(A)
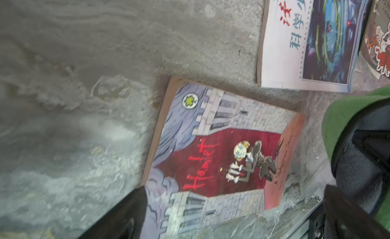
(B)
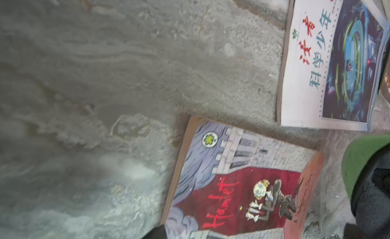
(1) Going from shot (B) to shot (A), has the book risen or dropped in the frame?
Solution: risen
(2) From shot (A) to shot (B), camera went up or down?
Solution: up
